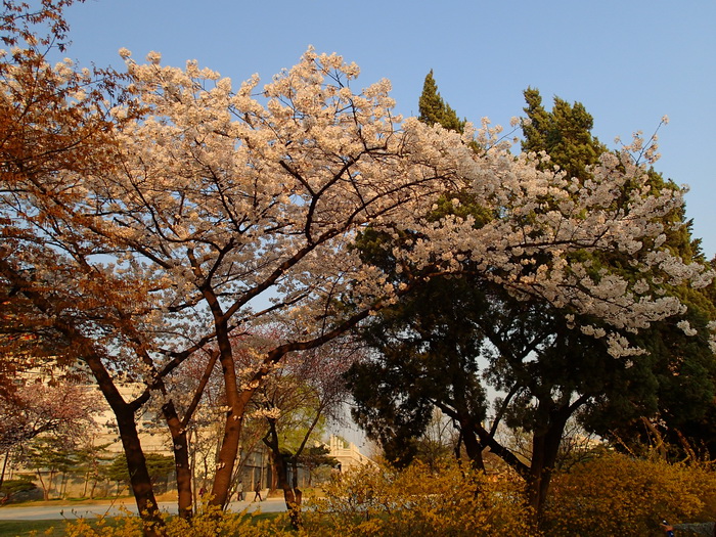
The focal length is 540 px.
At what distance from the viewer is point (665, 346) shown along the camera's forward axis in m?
10.3

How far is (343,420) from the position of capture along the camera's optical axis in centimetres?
1759

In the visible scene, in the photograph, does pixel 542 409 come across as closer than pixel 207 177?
No

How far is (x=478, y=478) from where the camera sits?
7.32 meters

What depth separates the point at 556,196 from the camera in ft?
26.8

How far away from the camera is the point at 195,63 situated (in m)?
6.68

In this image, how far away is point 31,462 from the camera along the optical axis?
25.7 meters

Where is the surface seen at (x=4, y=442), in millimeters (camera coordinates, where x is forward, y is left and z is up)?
(14633, 9572, -4710)

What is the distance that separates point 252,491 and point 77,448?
396 inches

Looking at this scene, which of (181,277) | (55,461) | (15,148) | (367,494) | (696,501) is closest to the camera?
(15,148)

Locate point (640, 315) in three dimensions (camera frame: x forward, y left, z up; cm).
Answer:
(830, -434, -72)

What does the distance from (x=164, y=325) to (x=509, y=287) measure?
618cm

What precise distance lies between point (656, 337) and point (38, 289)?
985 cm

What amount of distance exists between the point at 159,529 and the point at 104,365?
3.70m

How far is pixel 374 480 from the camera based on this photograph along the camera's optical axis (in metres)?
6.51

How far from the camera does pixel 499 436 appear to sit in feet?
64.7

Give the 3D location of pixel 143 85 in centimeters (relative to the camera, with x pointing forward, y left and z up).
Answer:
(689, 273, 234)

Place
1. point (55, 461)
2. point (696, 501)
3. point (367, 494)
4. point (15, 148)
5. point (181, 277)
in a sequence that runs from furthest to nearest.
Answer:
point (55, 461) → point (696, 501) → point (181, 277) → point (367, 494) → point (15, 148)

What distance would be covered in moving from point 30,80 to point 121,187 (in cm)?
191

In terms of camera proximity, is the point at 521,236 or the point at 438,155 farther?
the point at 521,236

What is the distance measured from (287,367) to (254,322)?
660 centimetres

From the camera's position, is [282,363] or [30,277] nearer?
[30,277]

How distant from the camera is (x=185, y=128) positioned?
6629 millimetres
